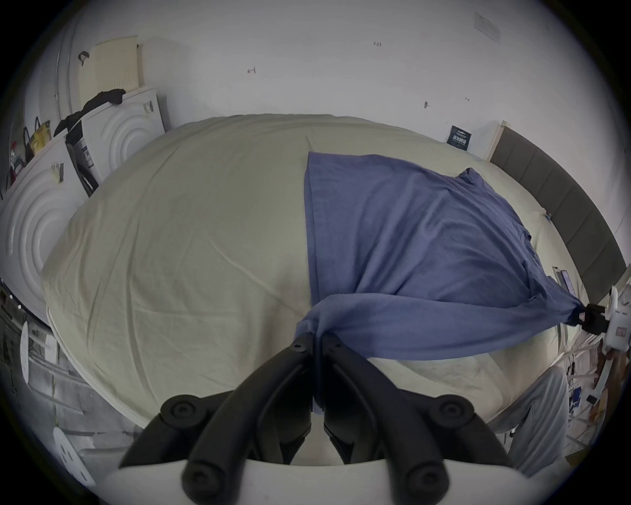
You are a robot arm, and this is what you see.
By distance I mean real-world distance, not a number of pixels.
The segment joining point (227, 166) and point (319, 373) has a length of 42 centimetres.
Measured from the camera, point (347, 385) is 6 centimetres away.
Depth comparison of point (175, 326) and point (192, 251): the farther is point (192, 251).
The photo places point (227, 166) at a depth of 36 centimetres.
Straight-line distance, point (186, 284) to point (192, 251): 5 centimetres.
